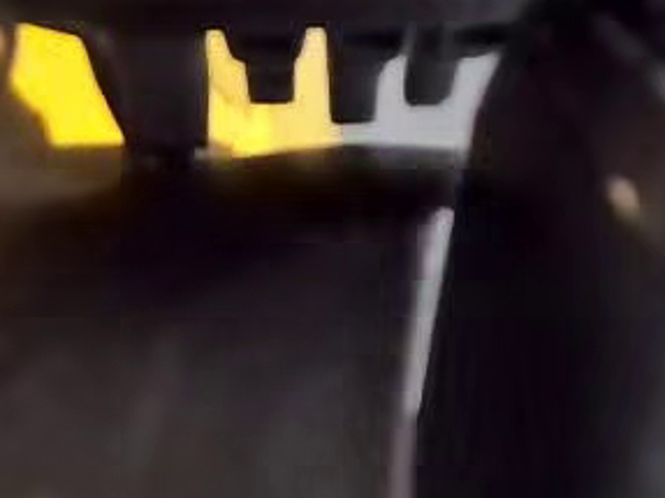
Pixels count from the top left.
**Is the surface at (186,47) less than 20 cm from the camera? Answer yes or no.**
Yes

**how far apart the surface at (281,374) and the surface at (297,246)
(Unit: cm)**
1.9 cm

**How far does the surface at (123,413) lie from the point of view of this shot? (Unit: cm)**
6.3 cm

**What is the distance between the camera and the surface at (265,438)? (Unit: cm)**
6.3 cm

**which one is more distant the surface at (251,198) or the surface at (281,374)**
The surface at (251,198)

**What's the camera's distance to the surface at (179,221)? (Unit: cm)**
8.5 cm

